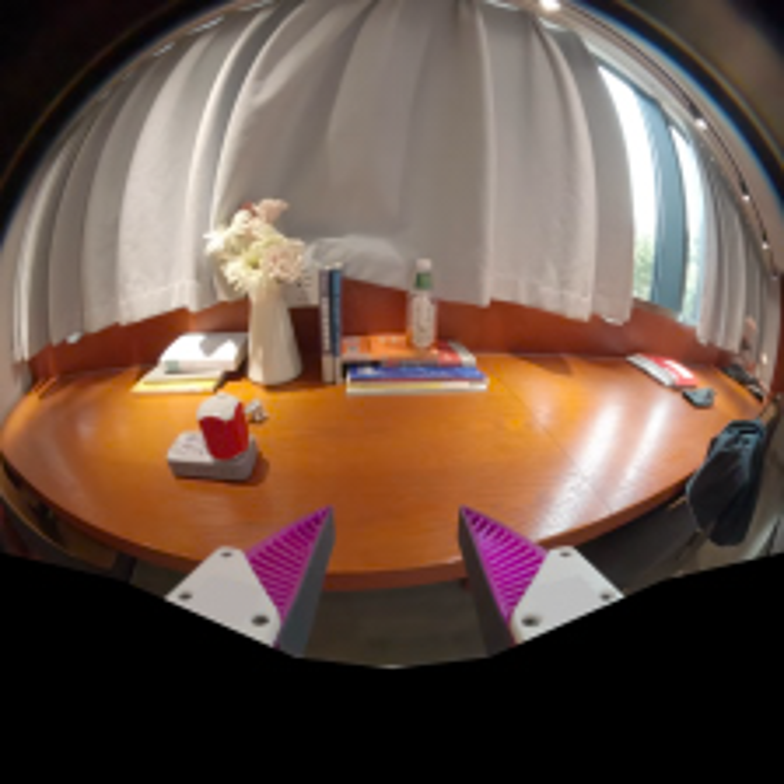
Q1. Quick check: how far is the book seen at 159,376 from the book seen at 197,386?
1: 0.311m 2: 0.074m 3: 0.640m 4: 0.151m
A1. 4

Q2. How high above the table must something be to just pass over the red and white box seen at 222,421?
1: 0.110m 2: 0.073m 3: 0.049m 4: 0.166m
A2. 1

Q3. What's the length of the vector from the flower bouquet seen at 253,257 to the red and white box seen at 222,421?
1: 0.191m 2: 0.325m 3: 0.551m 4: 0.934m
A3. 2

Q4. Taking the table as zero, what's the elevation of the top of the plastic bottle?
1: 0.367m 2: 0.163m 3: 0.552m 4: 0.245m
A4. 4

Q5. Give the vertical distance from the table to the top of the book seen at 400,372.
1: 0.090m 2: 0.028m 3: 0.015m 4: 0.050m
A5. 2

